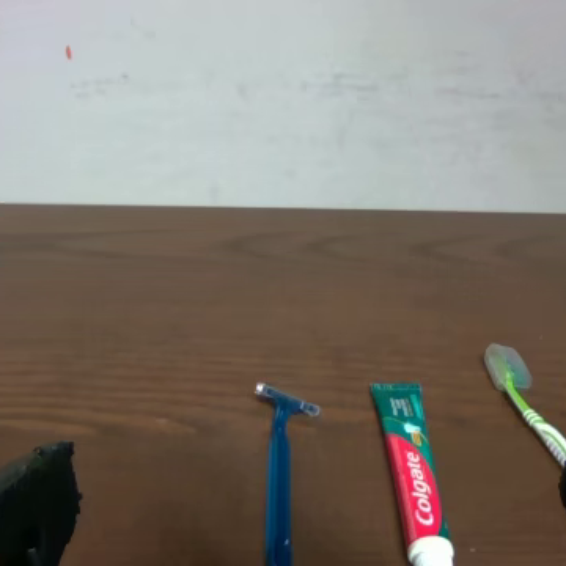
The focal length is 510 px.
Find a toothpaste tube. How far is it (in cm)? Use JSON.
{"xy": [395, 395], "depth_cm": 34.1}
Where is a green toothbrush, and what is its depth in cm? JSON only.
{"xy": [503, 362], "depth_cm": 37.3}
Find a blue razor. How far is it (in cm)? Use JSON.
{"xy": [286, 403], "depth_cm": 33.9}
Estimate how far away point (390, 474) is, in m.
0.298
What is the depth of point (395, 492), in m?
0.287
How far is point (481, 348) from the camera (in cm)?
40.4
